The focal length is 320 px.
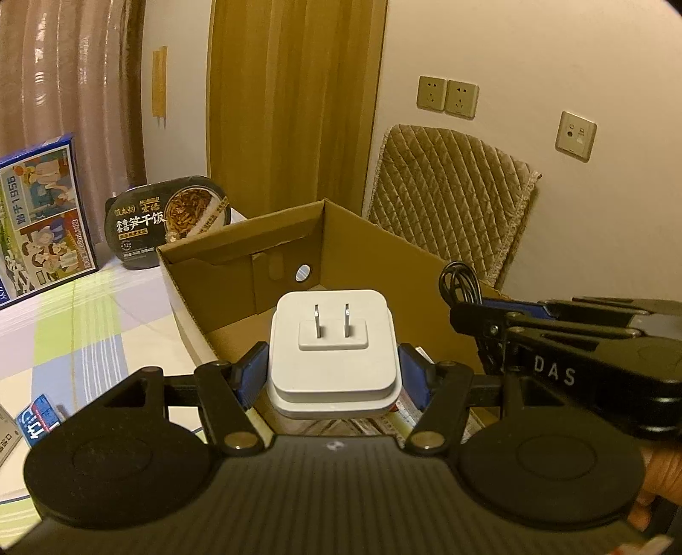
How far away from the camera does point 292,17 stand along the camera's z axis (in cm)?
52.0

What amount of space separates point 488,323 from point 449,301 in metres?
0.03

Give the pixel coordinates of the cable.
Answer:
[460,287]

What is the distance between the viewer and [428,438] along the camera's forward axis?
6.2 centimetres

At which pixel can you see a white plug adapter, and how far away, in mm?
(332, 354), 132 mm

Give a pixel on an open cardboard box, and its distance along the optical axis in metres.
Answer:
(239,248), 0.328 metres

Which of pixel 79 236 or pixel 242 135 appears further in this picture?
pixel 242 135

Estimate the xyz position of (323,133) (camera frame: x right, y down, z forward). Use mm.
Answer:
(-45, -368, 758)

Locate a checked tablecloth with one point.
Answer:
(76, 325)

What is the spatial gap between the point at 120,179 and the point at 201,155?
792 millimetres

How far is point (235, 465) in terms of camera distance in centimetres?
5.2

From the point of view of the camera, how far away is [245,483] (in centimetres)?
4.8

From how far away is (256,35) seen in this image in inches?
19.54

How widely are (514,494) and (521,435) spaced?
1.8cm

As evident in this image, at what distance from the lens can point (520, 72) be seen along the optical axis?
20.40 inches

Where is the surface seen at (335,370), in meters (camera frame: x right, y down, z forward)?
(-0.002, 0.037, 0.125)

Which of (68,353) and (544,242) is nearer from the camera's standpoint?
(68,353)

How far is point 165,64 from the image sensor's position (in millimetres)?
649

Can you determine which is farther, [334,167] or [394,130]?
[334,167]

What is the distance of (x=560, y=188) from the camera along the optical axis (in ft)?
1.85

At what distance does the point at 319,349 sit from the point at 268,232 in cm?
23.6
